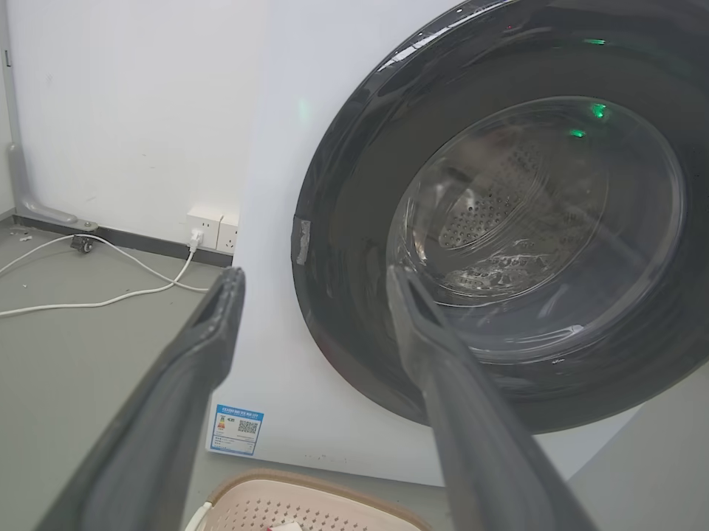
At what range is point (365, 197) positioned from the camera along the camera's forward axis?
341mm

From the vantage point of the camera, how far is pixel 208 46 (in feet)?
2.55

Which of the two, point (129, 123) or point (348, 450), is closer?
point (348, 450)

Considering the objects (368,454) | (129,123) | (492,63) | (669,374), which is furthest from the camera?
(129,123)

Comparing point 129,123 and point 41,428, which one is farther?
point 129,123

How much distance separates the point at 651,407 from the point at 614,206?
90.5cm

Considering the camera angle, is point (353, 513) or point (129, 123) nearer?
point (353, 513)

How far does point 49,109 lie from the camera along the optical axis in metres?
0.82

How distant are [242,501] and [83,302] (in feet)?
2.20

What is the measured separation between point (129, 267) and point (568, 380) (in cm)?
105.6

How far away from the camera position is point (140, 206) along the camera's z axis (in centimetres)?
99.2

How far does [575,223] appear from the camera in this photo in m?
0.44

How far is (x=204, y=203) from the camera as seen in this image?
1006mm

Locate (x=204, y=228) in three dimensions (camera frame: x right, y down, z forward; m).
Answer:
(-0.448, -0.109, 1.038)

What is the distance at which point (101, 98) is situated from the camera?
815 millimetres

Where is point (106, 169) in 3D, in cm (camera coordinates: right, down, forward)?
(-67.9, -26.5, 92.1)

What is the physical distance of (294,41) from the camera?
0.29 m

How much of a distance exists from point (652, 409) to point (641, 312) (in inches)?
32.11

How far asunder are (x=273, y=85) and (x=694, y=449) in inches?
49.49

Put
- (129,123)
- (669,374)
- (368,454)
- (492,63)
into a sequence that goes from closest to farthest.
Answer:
(492,63)
(669,374)
(368,454)
(129,123)

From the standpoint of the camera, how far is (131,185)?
956 millimetres

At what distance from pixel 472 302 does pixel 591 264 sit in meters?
0.15

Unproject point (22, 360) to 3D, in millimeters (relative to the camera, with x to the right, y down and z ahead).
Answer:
(-649, 188, 643)
